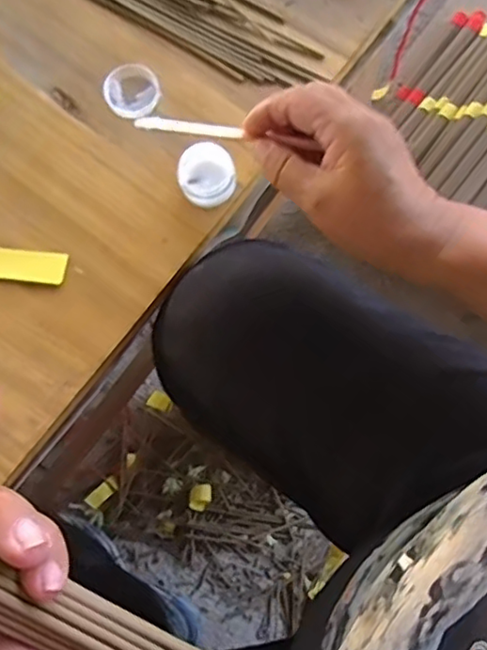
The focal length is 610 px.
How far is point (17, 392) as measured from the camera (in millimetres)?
395

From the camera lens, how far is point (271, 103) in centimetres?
33.2

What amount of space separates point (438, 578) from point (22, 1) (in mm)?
477

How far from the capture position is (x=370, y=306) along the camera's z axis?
0.398 metres

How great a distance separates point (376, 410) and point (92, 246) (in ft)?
0.713

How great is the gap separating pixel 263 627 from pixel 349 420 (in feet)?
1.564

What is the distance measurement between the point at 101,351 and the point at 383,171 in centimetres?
21.0

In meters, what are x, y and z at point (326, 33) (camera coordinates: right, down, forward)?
(0.060, -0.209, 0.446)

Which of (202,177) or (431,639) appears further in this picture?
(202,177)

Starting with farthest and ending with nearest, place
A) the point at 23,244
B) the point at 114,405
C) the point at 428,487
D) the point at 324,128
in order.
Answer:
the point at 114,405
the point at 23,244
the point at 428,487
the point at 324,128

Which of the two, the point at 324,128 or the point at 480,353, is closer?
the point at 324,128

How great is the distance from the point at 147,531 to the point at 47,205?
1.615ft

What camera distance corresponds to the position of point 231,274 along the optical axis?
389mm

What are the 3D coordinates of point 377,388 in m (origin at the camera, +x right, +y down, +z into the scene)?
(0.086, 0.041, 0.386)

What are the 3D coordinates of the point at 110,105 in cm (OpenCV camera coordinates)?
(-9.3, -15.3, 44.0)

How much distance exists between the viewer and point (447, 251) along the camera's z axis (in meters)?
0.316

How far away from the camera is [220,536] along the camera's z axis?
76.8 centimetres

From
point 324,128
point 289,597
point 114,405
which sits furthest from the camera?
point 114,405

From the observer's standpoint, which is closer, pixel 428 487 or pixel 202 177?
pixel 428 487

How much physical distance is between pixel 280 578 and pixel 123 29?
62.3 centimetres

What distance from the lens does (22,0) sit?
47.0 centimetres

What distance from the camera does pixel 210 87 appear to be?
444mm

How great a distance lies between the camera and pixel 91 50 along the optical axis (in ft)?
1.498
